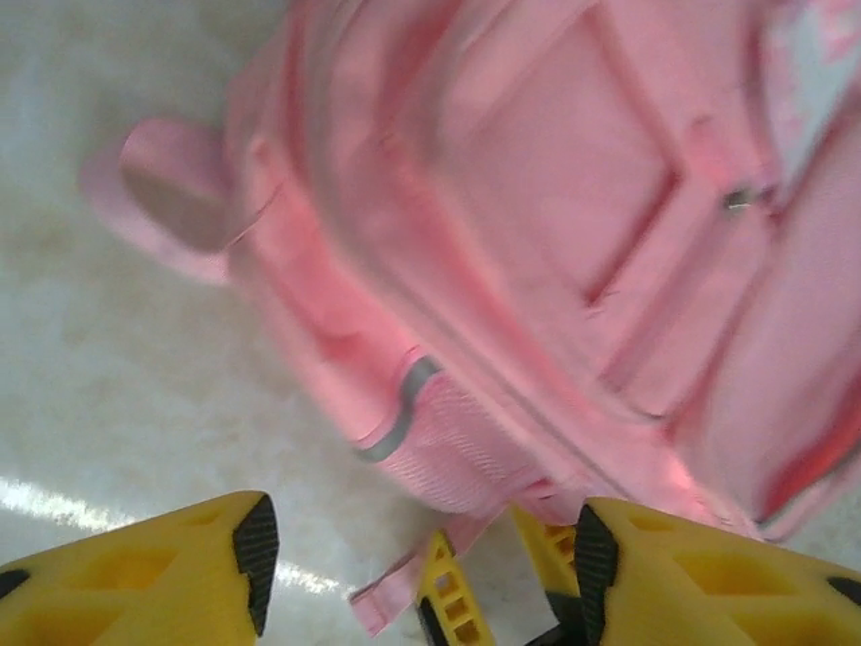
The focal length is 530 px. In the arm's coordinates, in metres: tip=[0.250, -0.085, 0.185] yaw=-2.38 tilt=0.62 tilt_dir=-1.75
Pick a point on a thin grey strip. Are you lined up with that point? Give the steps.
Thin grey strip: pixel (423, 369)
Where the gripper would land if lowered vertically: (238, 367)
Offset right in the picture: about 0.059 m
Offset up in the picture: about 0.005 m
Picture right, in the arm's axes = (cos(yaw), sin(yaw)) = (cos(-2.38), sin(-2.38)) = (-0.724, -0.690)
Picture up, in the arm's axes = (-sin(yaw), cos(yaw)) = (0.690, -0.724)
Move = offset right * picture right + offset up * picture up = 0.059 * (-0.724, -0.690) + 0.005 * (0.690, -0.724) = (-0.039, -0.044) m
New position = tip + move = (0.250, -0.085) + (-0.039, -0.044) = (0.211, -0.129) m
Length of the move = sqrt((-0.039)^2 + (-0.044)^2) = 0.059 m
Lined up (within 0.02 m)? 0.059 >= 0.02, so no
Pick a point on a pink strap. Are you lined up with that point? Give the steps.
Pink strap: pixel (156, 185)
Where the gripper would land if lowered vertically: (238, 367)
Offset right in the picture: about -0.031 m
Offset up in the picture: about 0.079 m
Picture right, in the arm's axes = (cos(yaw), sin(yaw)) = (cos(-2.38), sin(-2.38)) = (-0.724, -0.690)
Picture up, in the arm's axes = (-sin(yaw), cos(yaw)) = (0.690, -0.724)
Move = offset right * picture right + offset up * picture up = -0.031 * (-0.724, -0.690) + 0.079 * (0.690, -0.724) = (0.077, -0.036) m
New position = tip + move = (0.250, -0.085) + (0.077, -0.036) = (0.327, -0.121) m
Length of the move = sqrt(0.077^2 + (-0.036)^2) = 0.085 m
Lined up (within 0.02 m)? 0.085 >= 0.02, so no
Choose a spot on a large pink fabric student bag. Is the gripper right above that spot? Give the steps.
Large pink fabric student bag: pixel (542, 238)
Where the gripper would land if lowered vertically: (238, 367)
Offset right in the picture: about 0.083 m
Offset up in the picture: about 0.055 m
Picture right, in the arm's axes = (cos(yaw), sin(yaw)) = (cos(-2.38), sin(-2.38)) = (-0.724, -0.690)
Picture up, in the arm's axes = (-sin(yaw), cos(yaw)) = (0.690, -0.724)
Move = offset right * picture right + offset up * picture up = 0.083 * (-0.724, -0.690) + 0.055 * (0.690, -0.724) = (-0.022, -0.097) m
New position = tip + move = (0.250, -0.085) + (-0.022, -0.097) = (0.228, -0.182) m
Length of the move = sqrt((-0.022)^2 + (-0.097)^2) = 0.099 m
Lined up (within 0.02 m)? 0.099 >= 0.02, so no
